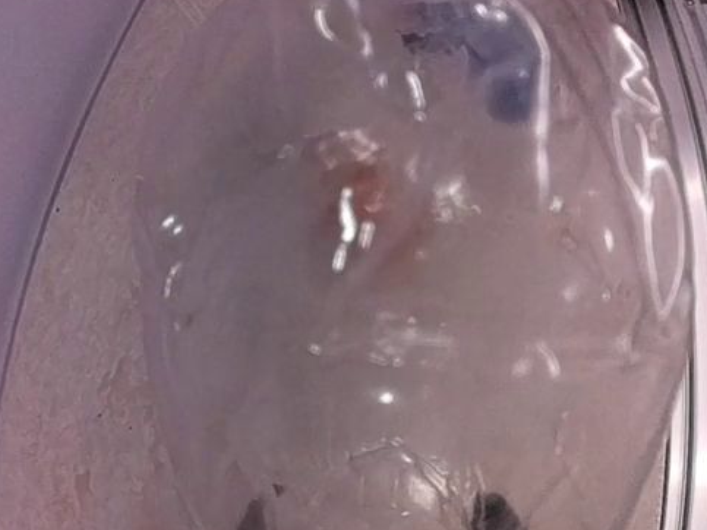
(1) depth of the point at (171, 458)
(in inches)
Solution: 16.5 in
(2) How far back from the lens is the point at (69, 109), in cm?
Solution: 68.1 cm
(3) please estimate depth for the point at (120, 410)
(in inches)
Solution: 18.1 in
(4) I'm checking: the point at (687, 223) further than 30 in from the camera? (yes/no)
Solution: no
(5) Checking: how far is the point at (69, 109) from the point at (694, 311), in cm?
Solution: 81.5 cm
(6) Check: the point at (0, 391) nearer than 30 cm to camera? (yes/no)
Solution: no
